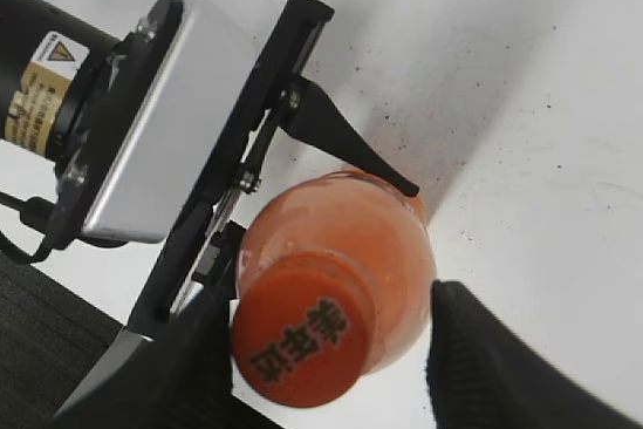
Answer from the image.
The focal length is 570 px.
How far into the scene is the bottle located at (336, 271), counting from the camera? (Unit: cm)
11.7 cm

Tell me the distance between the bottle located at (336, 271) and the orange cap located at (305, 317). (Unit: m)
0.011 m

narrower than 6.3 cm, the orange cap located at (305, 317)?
yes

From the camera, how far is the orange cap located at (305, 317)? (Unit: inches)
4.4 in

